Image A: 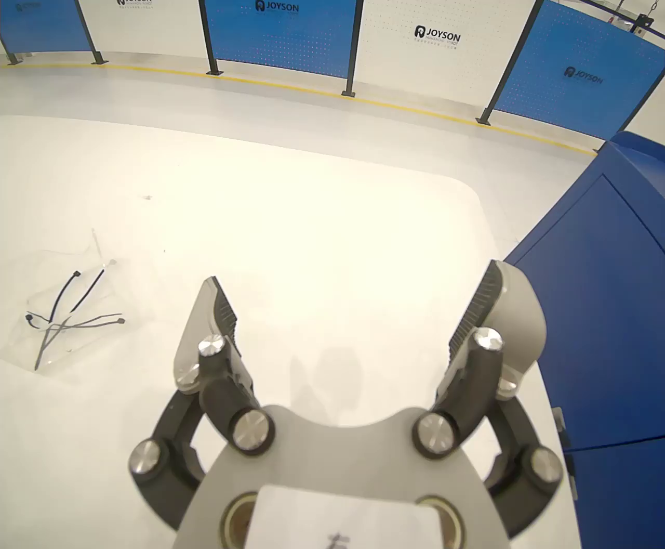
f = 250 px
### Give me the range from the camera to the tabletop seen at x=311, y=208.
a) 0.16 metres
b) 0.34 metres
b) 0.34 metres

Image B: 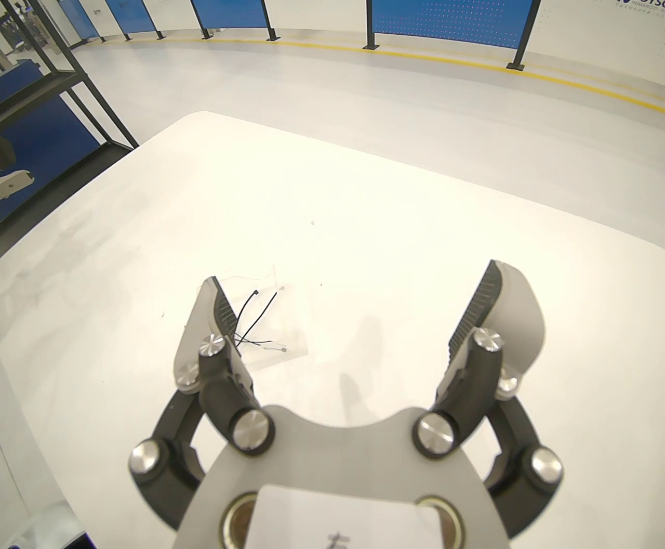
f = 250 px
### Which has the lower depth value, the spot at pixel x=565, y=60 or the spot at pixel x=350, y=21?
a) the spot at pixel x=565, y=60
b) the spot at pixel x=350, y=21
a) the spot at pixel x=565, y=60

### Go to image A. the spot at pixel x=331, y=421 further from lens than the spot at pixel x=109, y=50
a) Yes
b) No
b) No

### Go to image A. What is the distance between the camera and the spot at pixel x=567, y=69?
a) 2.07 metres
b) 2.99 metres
a) 2.07 metres

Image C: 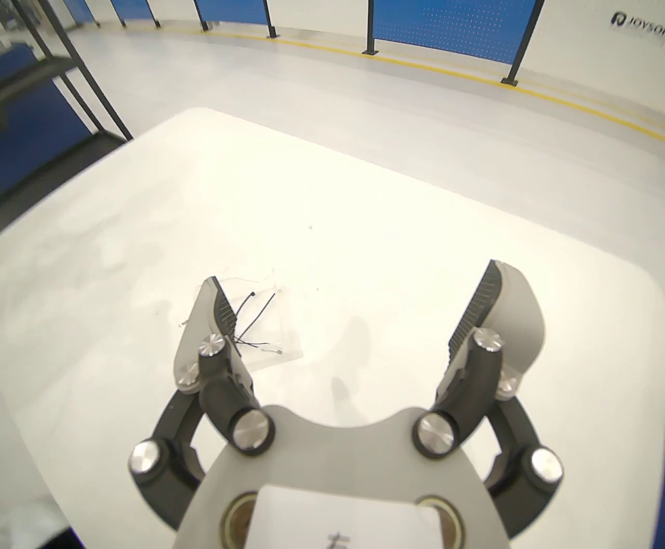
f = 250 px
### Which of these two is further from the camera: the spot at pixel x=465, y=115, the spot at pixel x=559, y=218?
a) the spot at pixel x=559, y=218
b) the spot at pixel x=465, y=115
b) the spot at pixel x=465, y=115

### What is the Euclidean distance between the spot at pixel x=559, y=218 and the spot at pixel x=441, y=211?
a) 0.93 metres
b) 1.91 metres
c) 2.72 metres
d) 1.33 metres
d) 1.33 metres

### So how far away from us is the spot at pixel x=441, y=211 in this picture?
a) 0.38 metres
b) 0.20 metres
a) 0.38 metres

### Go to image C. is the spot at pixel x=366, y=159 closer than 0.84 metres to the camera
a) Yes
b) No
b) No

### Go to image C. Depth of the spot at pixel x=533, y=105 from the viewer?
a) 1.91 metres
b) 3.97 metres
a) 1.91 metres

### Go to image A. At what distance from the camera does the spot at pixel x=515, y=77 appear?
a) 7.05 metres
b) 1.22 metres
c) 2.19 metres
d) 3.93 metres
c) 2.19 metres

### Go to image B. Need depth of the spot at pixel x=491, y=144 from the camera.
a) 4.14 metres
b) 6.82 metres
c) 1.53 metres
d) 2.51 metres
c) 1.53 metres

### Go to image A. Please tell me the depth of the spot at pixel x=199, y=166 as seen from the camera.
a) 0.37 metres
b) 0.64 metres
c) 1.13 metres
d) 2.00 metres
a) 0.37 metres

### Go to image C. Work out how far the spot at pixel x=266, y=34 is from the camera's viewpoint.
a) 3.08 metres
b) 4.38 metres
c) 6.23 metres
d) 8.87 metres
a) 3.08 metres

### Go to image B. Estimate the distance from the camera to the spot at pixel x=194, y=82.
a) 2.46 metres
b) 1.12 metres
a) 2.46 metres

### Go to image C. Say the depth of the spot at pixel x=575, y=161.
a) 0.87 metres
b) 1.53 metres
b) 1.53 metres

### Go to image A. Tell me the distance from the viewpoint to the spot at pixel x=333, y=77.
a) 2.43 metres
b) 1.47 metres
a) 2.43 metres

